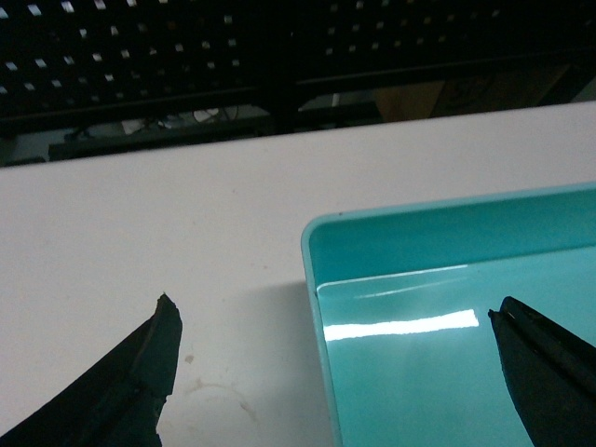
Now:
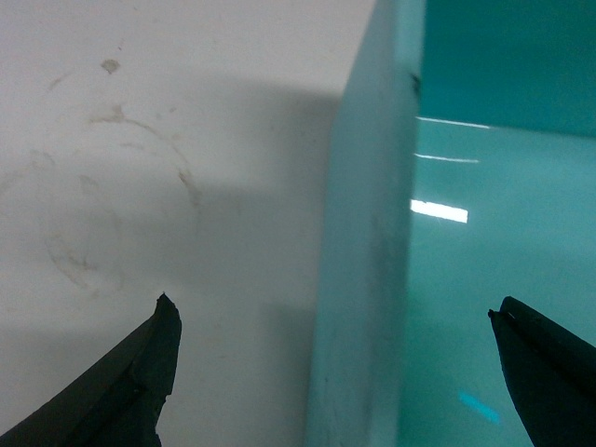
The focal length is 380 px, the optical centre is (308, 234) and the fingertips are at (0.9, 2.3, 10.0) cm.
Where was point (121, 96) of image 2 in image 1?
[198, 373]
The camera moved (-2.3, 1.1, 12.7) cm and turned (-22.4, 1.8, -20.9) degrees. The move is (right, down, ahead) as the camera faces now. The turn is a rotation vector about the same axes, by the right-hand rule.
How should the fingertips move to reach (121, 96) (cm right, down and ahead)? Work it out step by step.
Same point in image 1: (198, 373)
Lens distortion: small
With the camera's turn undone = (198, 373) rotated by (22.4, -1.8, 20.9) degrees = (175, 174)
Disparity in y = 174 − 96 = 78 px
Pixels from centre = 174 − 234 = -60 px
Depth = (focal length × move down − pixels from centre × move ahead) ÷ disparity = (380 × 1.1 − (-60) × 12.7) ÷ 78 = (418 − (-762)) ÷ 78 = 1180 ÷ 78 = 15.1 cm
Right of the camera = (x − centre x) × depth ÷ focal length = (121 − 308) × 15.1 ÷ 380 = -7.4 cm
Down from the camera = (y − centre y) × depth ÷ focal length = (96 − 234) × 15.1 ÷ 380 = -5.5 cm
Offset = (right, down, depth) − fingertips = (-7.4, -5.5, 15.1) − (0.9, 2.3, 10.0) = (-8.3, -7.8, 5.1) cm
Between the fingers? no
